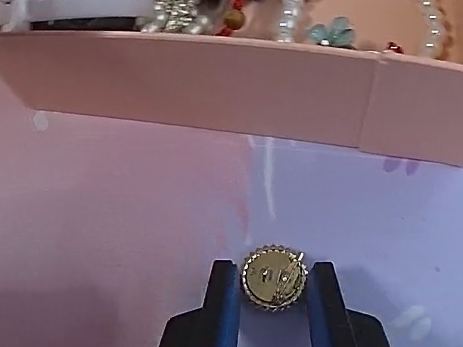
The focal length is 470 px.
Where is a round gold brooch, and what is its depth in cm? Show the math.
Pixel: (275, 279)
Opposite edges: (264, 309), (282, 245)
Apparent size = √((282 - 264)² + (309 - 245)²) = 66 px
True size ≈ 1.9 cm
Distance = focal length · true size / apparent size = 470 · 1.9 / 66 = 13.5 cm
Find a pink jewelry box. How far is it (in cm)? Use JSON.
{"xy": [250, 88], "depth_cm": 12.9}
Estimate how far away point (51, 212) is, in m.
0.147
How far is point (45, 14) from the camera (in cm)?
10.7
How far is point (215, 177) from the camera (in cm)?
14.9
